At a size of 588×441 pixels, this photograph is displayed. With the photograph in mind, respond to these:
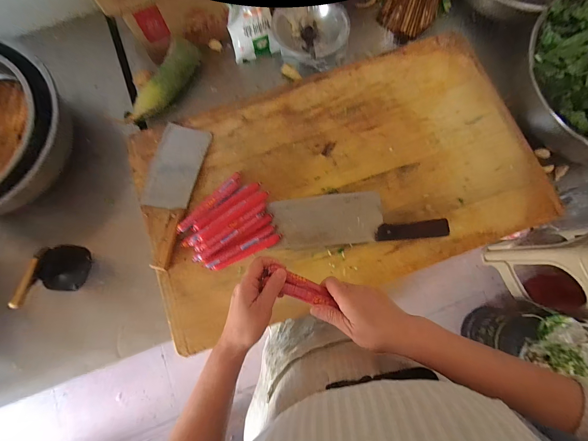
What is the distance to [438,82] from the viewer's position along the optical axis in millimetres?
566

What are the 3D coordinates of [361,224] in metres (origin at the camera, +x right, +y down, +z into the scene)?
(0.123, 0.007, 0.487)

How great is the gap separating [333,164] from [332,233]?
0.139 meters

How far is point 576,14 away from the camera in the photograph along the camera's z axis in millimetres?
483

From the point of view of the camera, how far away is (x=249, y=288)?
0.344 metres

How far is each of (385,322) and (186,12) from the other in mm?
694

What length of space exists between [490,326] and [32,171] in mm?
1527

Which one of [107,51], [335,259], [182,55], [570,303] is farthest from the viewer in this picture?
[570,303]

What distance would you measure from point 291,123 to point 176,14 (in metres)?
0.339

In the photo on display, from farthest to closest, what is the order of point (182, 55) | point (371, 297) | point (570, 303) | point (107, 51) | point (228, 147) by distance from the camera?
point (570, 303) → point (107, 51) → point (182, 55) → point (228, 147) → point (371, 297)

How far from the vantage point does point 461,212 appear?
1.653 ft

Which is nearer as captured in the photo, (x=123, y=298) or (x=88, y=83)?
(x=123, y=298)

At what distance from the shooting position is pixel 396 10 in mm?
661

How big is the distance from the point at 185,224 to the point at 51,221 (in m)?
0.381

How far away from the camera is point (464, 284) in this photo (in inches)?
54.21

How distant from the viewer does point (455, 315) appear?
1.379 m

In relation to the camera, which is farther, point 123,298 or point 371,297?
point 123,298

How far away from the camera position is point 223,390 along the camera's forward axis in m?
0.309

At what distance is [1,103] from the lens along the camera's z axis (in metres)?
0.582

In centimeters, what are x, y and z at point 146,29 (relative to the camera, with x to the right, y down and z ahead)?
(-31.0, -39.9, 55.8)

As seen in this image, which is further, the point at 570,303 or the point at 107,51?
the point at 570,303

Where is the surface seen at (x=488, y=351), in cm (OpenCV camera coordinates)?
(20.0, 13.4, 27.4)

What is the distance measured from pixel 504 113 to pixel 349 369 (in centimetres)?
58.6
